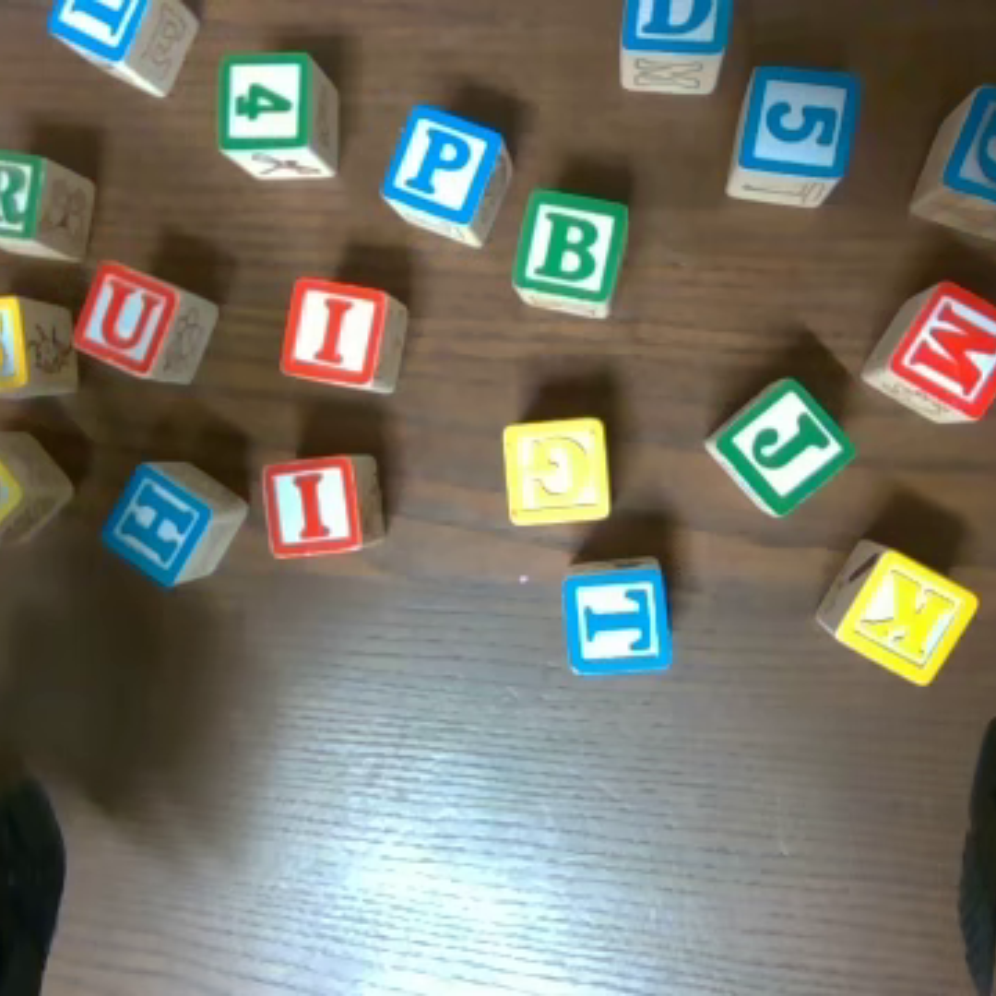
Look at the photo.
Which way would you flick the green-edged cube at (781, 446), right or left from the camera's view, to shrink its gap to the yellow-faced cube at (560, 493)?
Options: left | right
left

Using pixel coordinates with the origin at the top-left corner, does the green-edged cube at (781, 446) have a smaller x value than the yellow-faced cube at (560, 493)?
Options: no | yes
no

